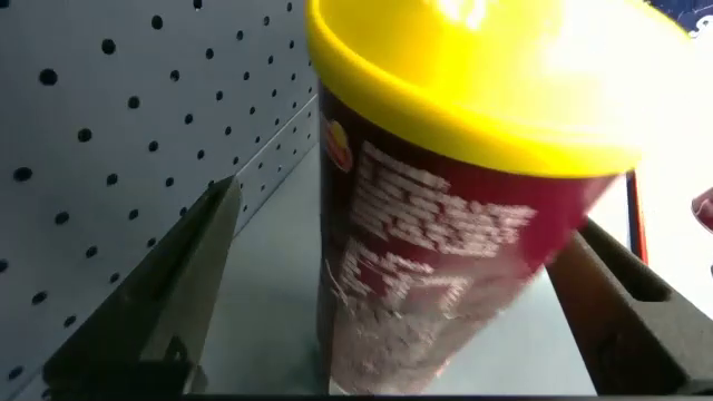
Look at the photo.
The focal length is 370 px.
How far away from the viewer does pixel [226, 363] sit?
=> Around 217 mm
Range to pixel [282, 124]?
=> Around 281 mm
Check if pixel [125, 368] is closer to camera than pixel [66, 246].
=> Yes
What's the camera depth reading for pixel [90, 52]?
=> Around 133 mm
